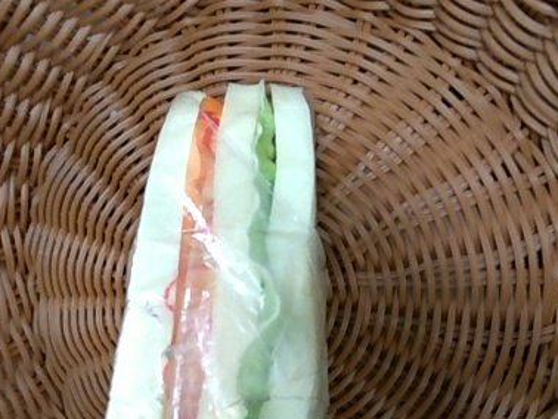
- Is there a sandwich in this image? True or false?
- True
- Looking at this photo, what's the depth of the spot at (347, 378), in meters?
- Approx. 0.219 metres
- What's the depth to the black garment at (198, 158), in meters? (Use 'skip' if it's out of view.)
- skip
- How far away from the viewer does the spot at (369, 194) sit, in meters?
- Approx. 0.212 metres
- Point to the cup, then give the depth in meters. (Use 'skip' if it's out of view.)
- skip
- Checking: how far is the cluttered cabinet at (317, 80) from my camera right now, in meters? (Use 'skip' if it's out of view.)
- skip
